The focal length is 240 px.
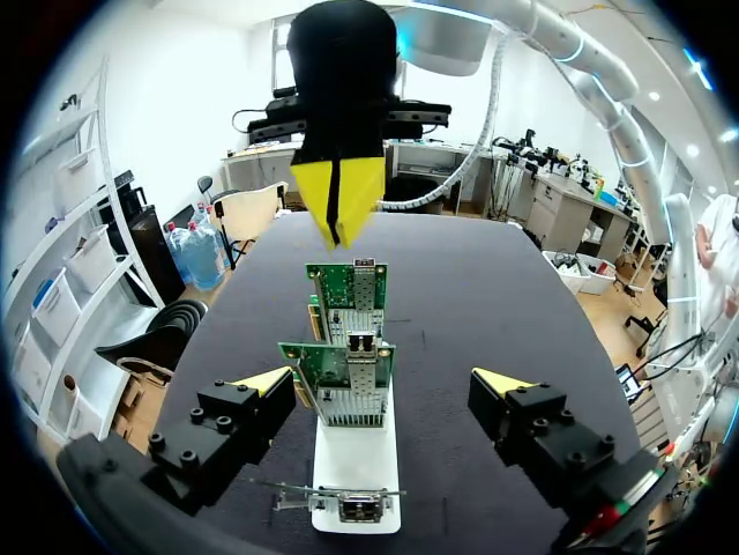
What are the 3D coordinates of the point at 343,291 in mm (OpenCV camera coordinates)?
(-31, 8, 199)

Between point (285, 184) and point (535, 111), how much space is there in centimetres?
289.2

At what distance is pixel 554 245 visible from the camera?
1608 millimetres

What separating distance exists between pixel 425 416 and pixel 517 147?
8.022 feet

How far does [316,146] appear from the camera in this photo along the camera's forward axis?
0.379 feet

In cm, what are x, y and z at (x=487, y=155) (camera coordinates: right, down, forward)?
(110.9, -131.8, 210.0)

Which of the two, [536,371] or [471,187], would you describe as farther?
[471,187]

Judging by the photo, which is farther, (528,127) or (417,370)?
(528,127)

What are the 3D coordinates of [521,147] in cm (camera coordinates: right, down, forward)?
(115.7, -111.4, 153.1)

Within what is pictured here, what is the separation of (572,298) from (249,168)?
325.4 centimetres

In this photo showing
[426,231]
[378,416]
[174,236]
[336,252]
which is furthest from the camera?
[174,236]

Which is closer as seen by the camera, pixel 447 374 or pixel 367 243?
pixel 447 374

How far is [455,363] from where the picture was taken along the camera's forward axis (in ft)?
0.94

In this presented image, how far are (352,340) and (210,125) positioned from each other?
112.93 inches

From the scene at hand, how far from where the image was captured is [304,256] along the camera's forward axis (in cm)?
45.8

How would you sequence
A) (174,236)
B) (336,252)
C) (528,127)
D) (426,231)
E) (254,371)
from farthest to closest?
(528,127)
(174,236)
(426,231)
(336,252)
(254,371)

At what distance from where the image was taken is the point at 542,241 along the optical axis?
1662 mm

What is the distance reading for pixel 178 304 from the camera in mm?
640

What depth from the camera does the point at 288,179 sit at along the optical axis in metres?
2.72

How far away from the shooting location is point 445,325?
1.102 feet

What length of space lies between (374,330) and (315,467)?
149mm

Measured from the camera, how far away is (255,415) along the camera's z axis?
0.06 meters

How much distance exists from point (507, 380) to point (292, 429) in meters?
0.22
